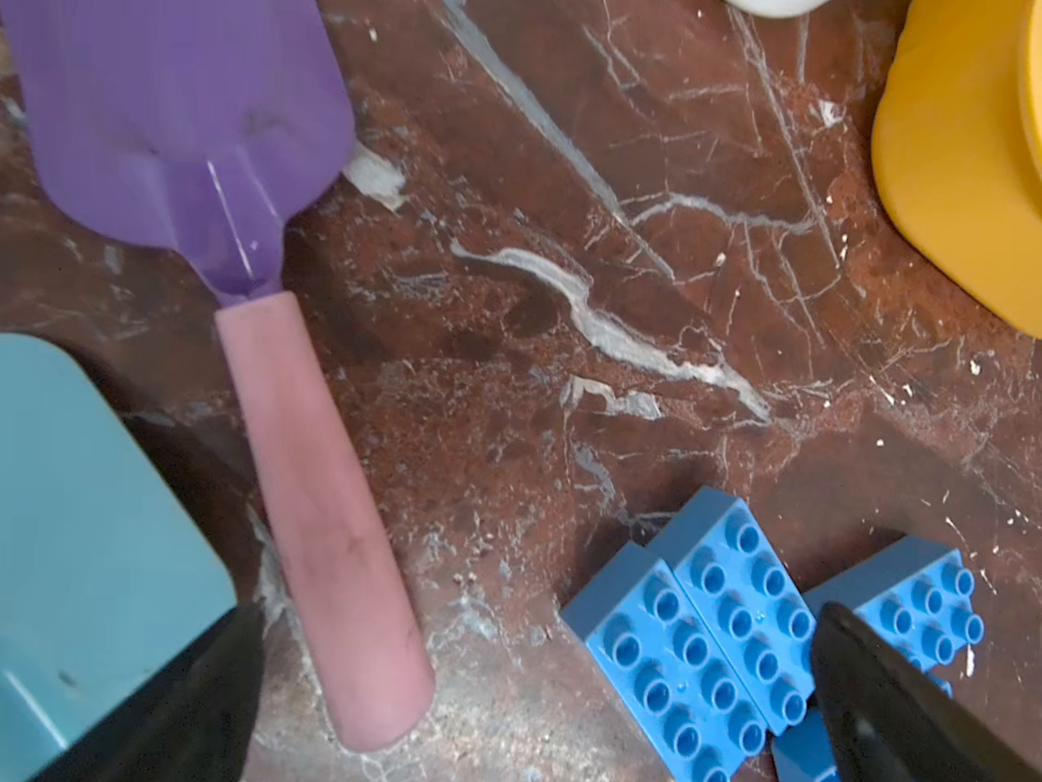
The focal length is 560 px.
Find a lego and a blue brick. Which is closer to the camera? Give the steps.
Lego: at (908, 590), depth ≈ 19.5 cm
Blue brick: at (629, 615), depth ≈ 15.7 cm
Compare the depths: 15.7 < 19.5
Closer to the camera: blue brick
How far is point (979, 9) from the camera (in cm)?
18.6
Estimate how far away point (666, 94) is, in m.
0.20
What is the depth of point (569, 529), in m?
0.17
